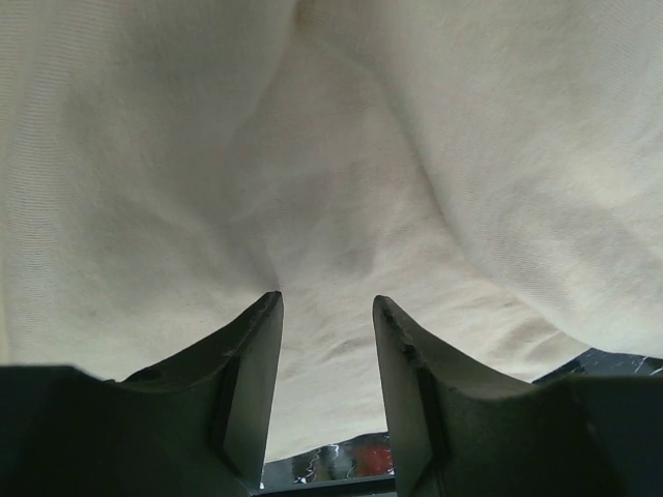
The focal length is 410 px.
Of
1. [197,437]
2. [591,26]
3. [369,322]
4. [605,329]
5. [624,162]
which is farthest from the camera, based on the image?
[605,329]

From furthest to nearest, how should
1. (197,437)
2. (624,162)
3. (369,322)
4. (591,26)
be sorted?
(369,322) > (624,162) > (591,26) > (197,437)

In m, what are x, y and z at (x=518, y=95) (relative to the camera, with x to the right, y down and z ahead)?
(0.057, -0.049, 0.124)

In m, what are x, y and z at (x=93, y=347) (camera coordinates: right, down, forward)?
(-0.097, 0.039, 0.162)

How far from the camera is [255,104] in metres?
0.11

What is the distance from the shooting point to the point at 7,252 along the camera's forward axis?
12.6 centimetres

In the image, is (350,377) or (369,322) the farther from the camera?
(350,377)

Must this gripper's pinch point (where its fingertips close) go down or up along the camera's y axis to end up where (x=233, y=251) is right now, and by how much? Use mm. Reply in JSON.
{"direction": "up", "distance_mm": 20}

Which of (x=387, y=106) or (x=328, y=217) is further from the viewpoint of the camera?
(x=328, y=217)

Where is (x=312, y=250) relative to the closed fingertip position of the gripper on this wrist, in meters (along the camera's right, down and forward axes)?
(-0.006, -0.020, 0.001)

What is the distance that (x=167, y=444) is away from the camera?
0.06m

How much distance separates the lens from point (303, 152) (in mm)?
123

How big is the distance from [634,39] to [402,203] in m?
0.08

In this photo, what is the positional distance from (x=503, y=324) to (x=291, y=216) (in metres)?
0.14

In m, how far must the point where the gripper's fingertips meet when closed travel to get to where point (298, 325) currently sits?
0.04

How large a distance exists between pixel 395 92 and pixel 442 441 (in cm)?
9.2

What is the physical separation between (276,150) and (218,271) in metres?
0.05

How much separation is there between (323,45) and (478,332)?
166mm

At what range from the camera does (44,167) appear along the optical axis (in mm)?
110

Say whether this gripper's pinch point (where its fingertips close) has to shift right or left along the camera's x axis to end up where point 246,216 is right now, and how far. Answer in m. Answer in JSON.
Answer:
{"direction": "left", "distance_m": 0.027}

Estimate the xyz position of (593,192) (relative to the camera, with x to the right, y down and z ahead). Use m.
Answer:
(0.103, -0.024, 0.159)

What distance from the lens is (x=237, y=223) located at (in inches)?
5.35

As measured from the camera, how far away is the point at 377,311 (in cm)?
16.0

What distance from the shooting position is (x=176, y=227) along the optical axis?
0.434ft

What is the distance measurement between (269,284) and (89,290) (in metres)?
0.06

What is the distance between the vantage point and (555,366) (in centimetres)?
25.3

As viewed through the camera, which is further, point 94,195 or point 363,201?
point 363,201
